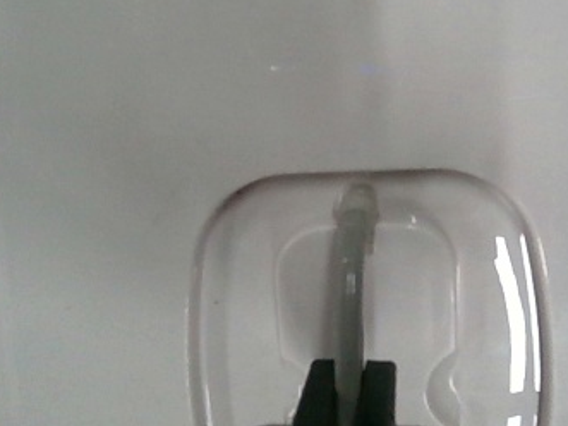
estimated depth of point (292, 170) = 0.169 m
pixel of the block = Not found
